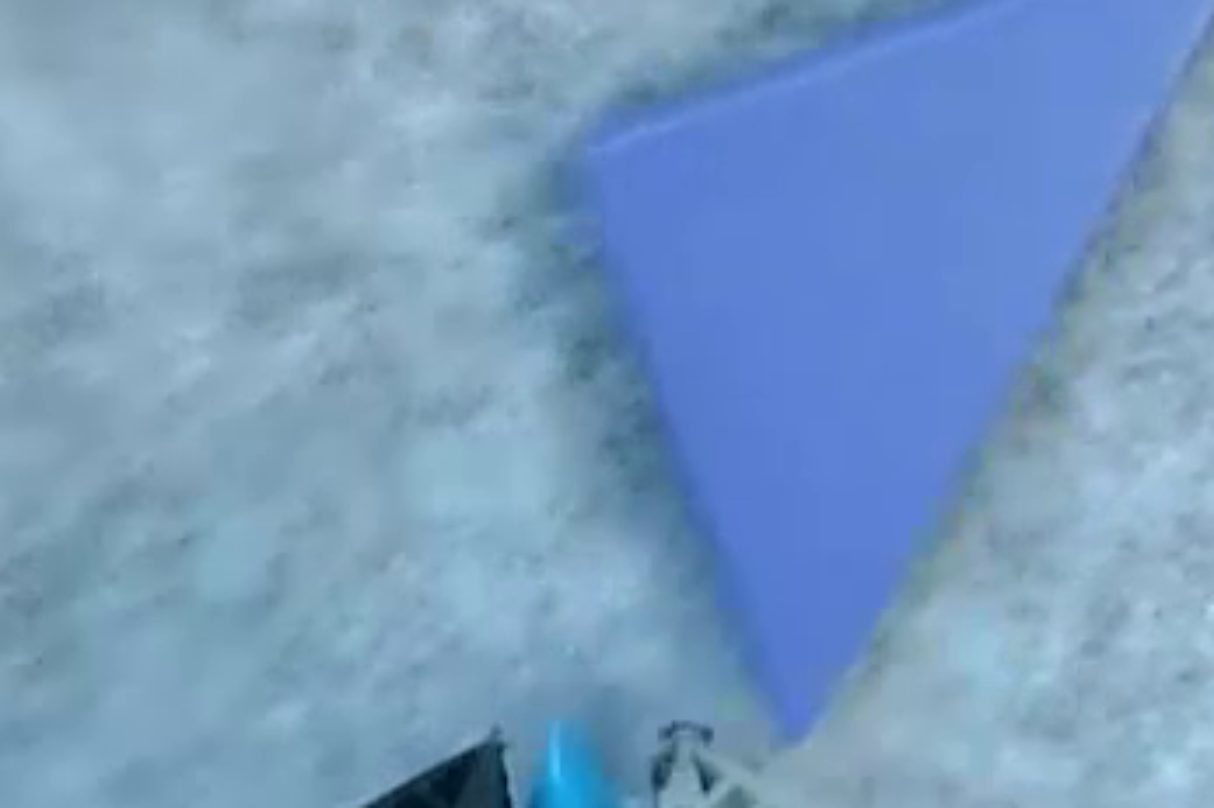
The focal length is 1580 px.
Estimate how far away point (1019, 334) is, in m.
0.105
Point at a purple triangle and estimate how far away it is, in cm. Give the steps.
Position in the image: (848, 236)
Endpoints: (638, 113), (1038, 330)
Size in pixels = √((1038 - 638)² + (330 - 113)²) = 455 px
Real size ≈ 3.0 cm
Distance from the camera = focal length × real size / size in pixels = 1580 × 3.0 / 455 = 10.4 cm
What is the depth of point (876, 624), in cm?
12.4
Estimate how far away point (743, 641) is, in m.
0.124
